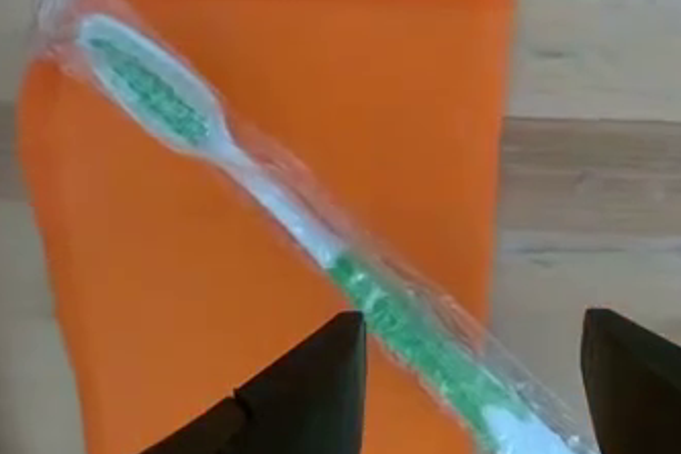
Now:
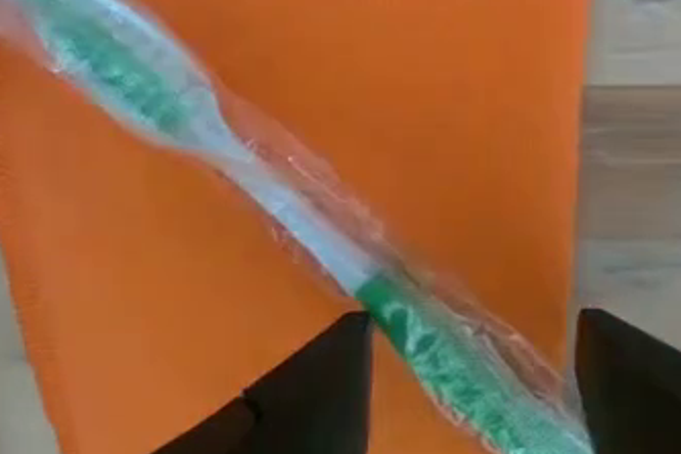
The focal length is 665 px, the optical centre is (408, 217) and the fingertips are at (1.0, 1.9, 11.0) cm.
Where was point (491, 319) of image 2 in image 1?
[429, 284]
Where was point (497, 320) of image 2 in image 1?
[433, 284]
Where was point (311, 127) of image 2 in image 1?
[295, 140]
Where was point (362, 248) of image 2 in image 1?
[334, 232]
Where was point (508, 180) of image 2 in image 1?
[445, 184]
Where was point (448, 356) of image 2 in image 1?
[397, 315]
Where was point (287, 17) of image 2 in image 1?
[282, 58]
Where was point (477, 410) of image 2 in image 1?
[417, 355]
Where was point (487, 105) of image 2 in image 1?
[431, 129]
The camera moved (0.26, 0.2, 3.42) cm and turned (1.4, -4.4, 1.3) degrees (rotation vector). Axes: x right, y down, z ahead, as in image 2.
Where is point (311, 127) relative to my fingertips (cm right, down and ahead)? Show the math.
In image 1: (295, 140)
Lens distortion: small
Without the rotation = (295, 140) rotated by (-1.4, 4.4, -1.3) degrees = (346, 159)
Shift in x = 346 - 311 = 35 px
Pixels from centre = 346 - 408 = -62 px
Depth = (focal length * move right - pixels from centre * move ahead) / shift = (665 * 0.26 - (-62) * 3.42) / 35 = (172.9 - (-212.04)) / 35 = 384.94 / 35 = 11.0 cm
Right of the camera = (x - centre x) * depth / focal length = (311 - 408) * 11.0 / 665 = -1.6 cm
Down from the camera = (y - centre y) * depth / focal length = (127 - 217) * 11.0 / 665 = -1.5 cm
Offset = (right, down, depth) - fingertips = (-1.6, -1.5, 11.0) - (1.0, 1.9, 11.0) = (-2.6, -3.4, 0.0) cm
Between the fingers? no
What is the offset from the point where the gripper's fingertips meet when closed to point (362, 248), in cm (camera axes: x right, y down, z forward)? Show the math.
In image 1: (334, 232)
Lens distortion: small
Without the rotation = (334, 232) rotated by (-1.4, 4.4, -1.3) degrees = (386, 249)
Shift in x = 386 - 362 = 24 px
Pixels from centre = 386 - 408 = -22 px
Depth = (focal length * move right - pixels from centre * move ahead) / shift = (665 * 0.26 - (-22) * 3.42) / 24 = (172.9 - (-75.24)) / 24 = 248.14 / 24 = 10.3 cm
Right of the camera = (x - centre x) * depth / focal length = (362 - 408) * 10.3 / 665 = -0.7 cm
Down from the camera = (y - centre y) * depth / focal length = (248 - 217) * 10.3 / 665 = 0.5 cm
Offset = (right, down, depth) - fingertips = (-0.7, 0.5, 10.3) - (1.0, 1.9, 11.0) = (-1.7, -1.4, -0.7) cm
Between the fingers? maybe
